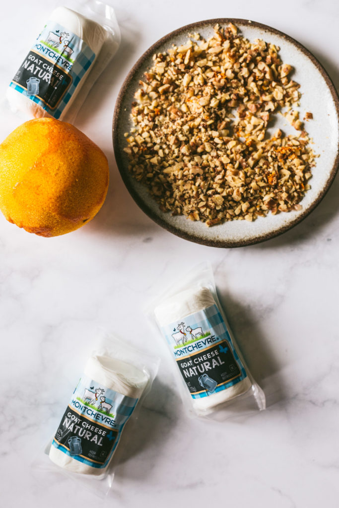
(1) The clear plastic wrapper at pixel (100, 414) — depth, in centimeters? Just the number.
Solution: 36.8
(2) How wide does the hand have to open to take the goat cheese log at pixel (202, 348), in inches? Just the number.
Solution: 1.7
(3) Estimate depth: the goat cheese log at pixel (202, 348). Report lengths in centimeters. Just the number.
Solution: 36.5
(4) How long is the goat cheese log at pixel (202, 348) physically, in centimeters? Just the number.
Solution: 8.7
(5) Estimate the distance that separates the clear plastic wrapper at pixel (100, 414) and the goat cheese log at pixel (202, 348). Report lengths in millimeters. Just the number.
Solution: 90
